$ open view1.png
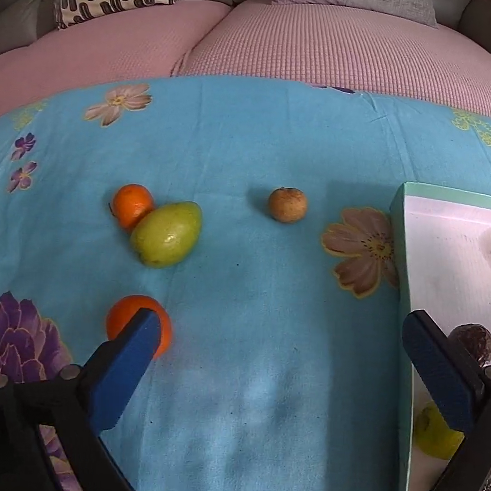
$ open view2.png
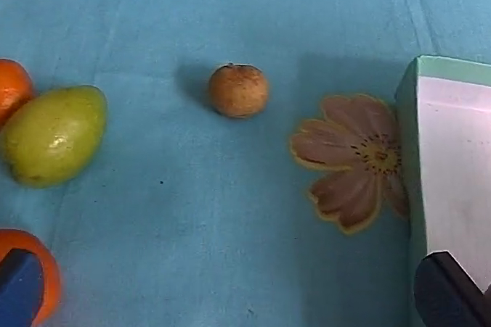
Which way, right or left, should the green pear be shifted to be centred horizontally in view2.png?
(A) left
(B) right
B
